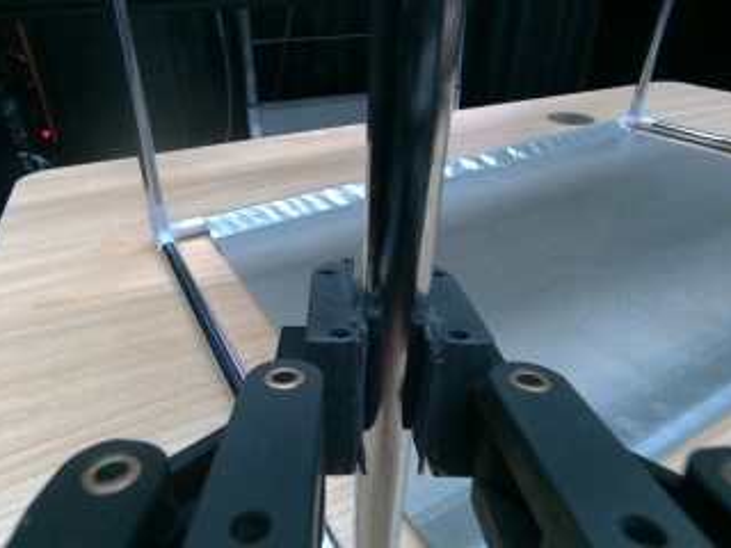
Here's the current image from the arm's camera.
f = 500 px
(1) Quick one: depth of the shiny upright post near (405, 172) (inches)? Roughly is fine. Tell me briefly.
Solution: Maybe 3 in.
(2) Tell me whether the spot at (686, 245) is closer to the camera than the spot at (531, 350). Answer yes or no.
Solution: No
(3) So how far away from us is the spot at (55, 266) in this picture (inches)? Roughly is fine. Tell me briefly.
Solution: 12 in or so.
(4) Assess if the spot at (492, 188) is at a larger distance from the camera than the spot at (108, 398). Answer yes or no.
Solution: Yes
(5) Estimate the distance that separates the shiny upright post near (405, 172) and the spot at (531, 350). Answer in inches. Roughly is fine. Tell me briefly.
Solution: It comes to 7 in.
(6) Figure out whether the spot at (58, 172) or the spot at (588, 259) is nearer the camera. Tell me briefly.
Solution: The spot at (588, 259) is closer to the camera.
